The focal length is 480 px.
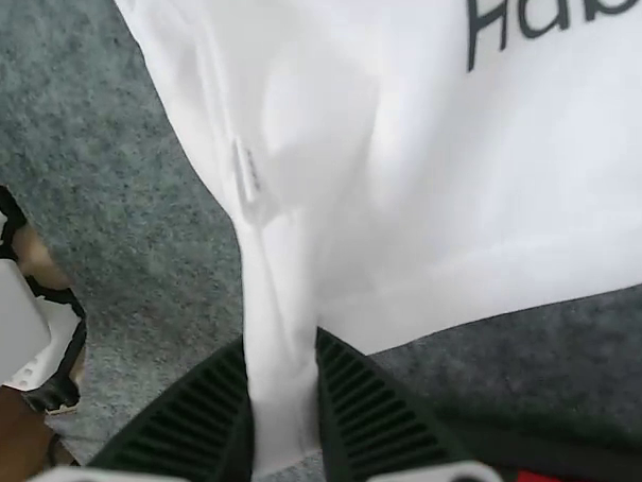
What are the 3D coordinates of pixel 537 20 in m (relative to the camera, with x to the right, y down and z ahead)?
(0.056, -0.057, 0.124)

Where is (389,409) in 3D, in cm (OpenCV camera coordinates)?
(1.4, 3.3, 9.4)

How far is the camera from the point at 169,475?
78 mm

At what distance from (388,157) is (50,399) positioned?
0.232 meters

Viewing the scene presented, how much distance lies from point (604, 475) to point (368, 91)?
159 millimetres

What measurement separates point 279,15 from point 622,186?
106 millimetres

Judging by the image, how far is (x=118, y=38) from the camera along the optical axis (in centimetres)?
16.2

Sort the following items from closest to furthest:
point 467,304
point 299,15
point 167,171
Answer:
point 299,15
point 467,304
point 167,171

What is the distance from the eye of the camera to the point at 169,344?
0.731 ft

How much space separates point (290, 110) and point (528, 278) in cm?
9.2

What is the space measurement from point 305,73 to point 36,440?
0.930ft

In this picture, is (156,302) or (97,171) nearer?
(97,171)

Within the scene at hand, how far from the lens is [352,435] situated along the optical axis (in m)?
0.088

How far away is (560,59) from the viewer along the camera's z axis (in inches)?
4.94

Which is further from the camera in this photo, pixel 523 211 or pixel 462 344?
pixel 462 344

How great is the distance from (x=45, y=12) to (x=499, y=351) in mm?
201

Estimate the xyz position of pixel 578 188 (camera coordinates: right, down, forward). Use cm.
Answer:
(7.4, -1.5, 13.7)

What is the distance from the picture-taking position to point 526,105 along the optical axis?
0.132m

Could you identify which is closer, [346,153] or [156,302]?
[346,153]

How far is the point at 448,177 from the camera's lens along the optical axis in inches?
5.61

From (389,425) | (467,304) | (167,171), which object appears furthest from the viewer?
(167,171)

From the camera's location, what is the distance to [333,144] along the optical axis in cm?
14.0

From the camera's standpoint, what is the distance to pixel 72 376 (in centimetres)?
24.6
